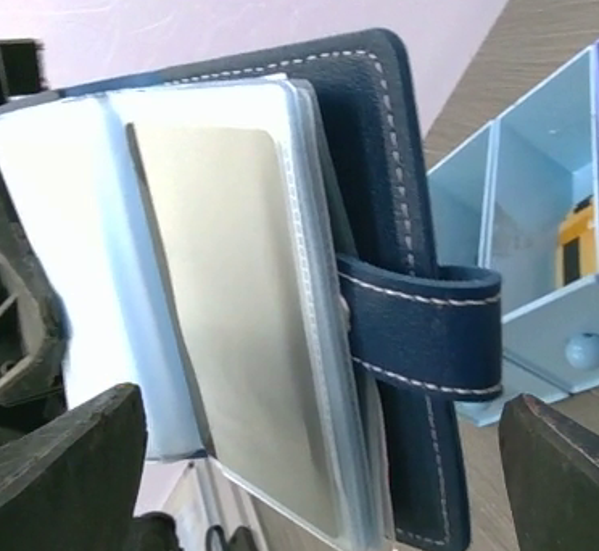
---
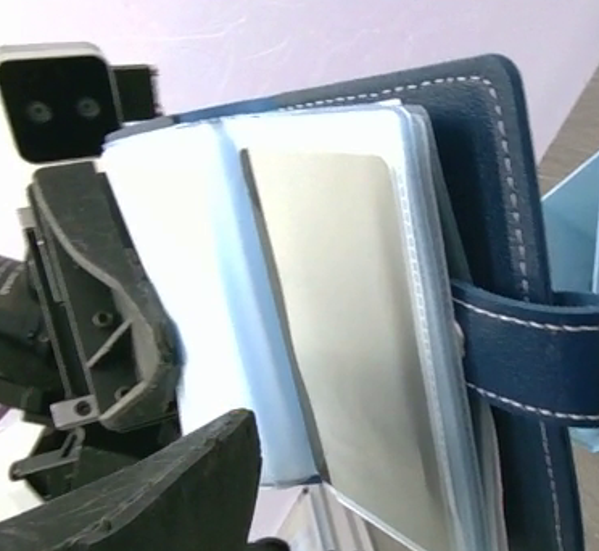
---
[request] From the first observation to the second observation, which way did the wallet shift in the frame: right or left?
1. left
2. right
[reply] 2. right
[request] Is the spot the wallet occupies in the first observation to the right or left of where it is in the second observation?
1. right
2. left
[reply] 2. left
